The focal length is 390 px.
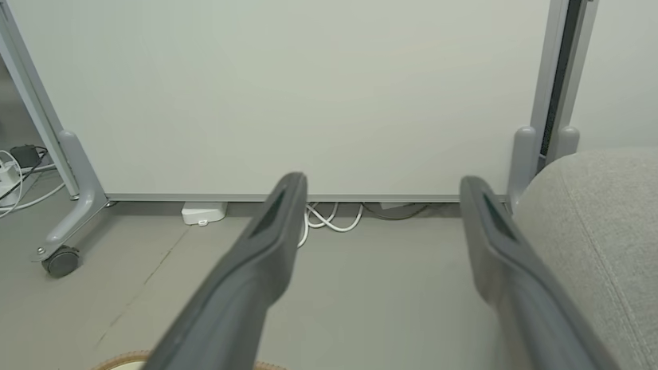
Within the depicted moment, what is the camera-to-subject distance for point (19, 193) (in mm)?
1172

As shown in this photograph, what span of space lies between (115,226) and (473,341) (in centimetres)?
84.6

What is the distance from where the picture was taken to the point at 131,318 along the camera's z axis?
2.498 feet

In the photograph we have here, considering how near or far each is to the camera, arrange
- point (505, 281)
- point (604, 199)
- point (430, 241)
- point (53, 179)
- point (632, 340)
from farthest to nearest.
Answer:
point (53, 179) > point (430, 241) > point (604, 199) > point (632, 340) > point (505, 281)

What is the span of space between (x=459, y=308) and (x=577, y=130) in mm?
402

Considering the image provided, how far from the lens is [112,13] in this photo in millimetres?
720

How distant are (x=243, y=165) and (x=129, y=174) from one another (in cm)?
27.1

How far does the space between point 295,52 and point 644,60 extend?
24.02 inches

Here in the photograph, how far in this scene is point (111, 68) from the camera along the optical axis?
0.784 meters

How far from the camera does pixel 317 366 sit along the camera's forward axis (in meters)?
0.629

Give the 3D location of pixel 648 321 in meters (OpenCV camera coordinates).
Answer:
(0.220, 0.096, 0.239)

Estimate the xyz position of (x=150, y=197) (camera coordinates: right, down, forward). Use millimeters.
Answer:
(-408, 27, 963)

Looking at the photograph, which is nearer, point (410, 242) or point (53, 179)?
point (410, 242)

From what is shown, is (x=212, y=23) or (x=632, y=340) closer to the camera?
(x=632, y=340)

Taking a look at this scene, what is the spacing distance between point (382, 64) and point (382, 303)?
1.412ft

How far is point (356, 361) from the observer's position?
2.047 feet

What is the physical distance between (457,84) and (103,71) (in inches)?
26.49

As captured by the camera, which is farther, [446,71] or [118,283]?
[118,283]

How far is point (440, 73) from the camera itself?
0.667 metres

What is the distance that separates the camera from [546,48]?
605mm

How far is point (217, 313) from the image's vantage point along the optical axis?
0.071 m

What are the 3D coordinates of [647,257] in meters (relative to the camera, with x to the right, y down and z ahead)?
(0.252, 0.059, 0.275)

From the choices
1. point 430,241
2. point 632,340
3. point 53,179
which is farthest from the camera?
point 53,179
